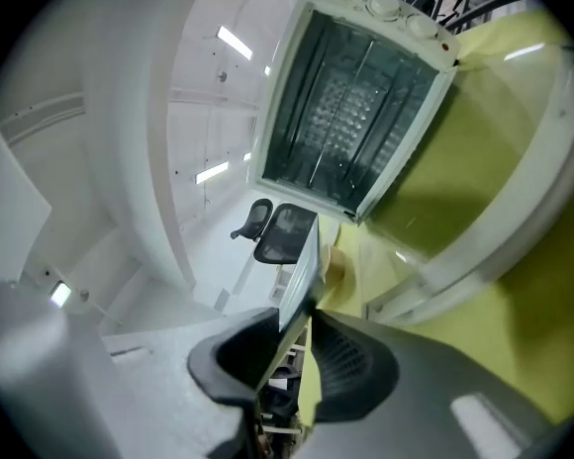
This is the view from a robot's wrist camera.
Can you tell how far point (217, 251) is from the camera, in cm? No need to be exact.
328 centimetres.
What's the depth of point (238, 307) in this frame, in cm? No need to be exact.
258 centimetres.
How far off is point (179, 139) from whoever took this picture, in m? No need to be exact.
2.37 metres.
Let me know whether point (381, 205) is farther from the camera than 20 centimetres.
Yes.
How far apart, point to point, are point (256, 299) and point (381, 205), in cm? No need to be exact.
307 centimetres.
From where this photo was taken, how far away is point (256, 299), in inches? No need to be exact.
112 inches.
